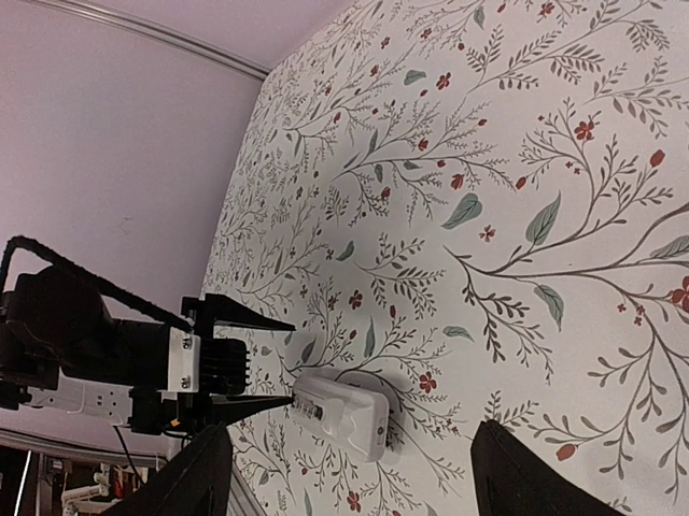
Need depth of the spot at 106,376 from the camera.
23.9 cm
Need depth of the spot at 216,354 from the camera.
20.6 cm
Is the spot at 437,243 at less than 20 cm from the camera? Reply YES or NO.
NO
